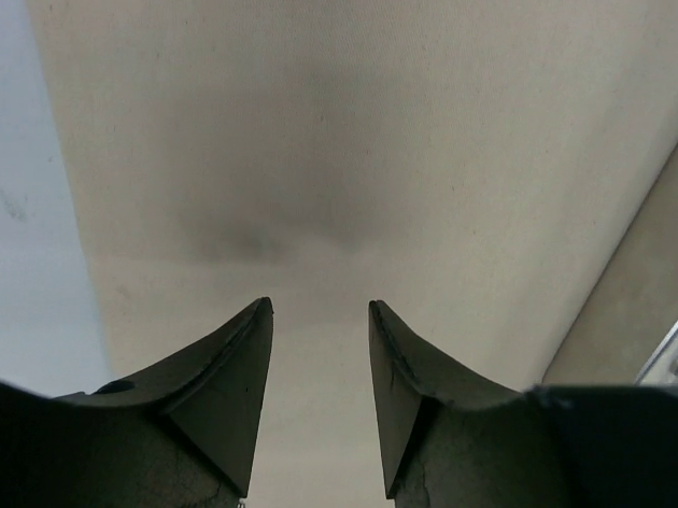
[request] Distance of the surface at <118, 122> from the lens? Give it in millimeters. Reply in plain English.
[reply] The surface at <118, 122> sits 134 mm from the camera.
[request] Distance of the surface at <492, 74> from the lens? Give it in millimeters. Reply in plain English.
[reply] The surface at <492, 74> sits 142 mm from the camera.
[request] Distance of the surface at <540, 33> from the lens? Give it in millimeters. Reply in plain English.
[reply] The surface at <540, 33> sits 137 mm from the camera.
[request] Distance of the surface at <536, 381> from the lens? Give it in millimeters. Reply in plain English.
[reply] The surface at <536, 381> sits 237 mm from the camera.
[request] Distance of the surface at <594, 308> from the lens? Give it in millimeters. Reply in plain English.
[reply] The surface at <594, 308> sits 204 mm from the camera.
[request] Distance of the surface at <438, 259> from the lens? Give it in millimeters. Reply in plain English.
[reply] The surface at <438, 259> sits 181 mm from the camera.
